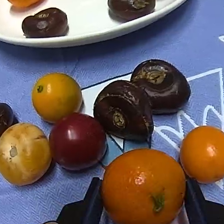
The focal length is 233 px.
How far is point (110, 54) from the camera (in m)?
0.195
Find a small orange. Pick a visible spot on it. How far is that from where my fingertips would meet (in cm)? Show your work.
Where the fingertips would meet: at (142, 187), depth ≈ 13.1 cm
Small orange: at (207, 154), depth ≈ 13.5 cm
Forward = object depth − fingertip depth = 13.5 − 13.1 = 0.4 cm
Right of the fingertips ≈ 3.9 cm
Down from the fingertips ≈ -1.8 cm
Total distance = √(forward² + right² + down²) = √(0.4² + 3.9² + (-1.8)²) = 4.3 cm
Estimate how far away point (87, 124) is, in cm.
14.0
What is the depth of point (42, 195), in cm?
15.0
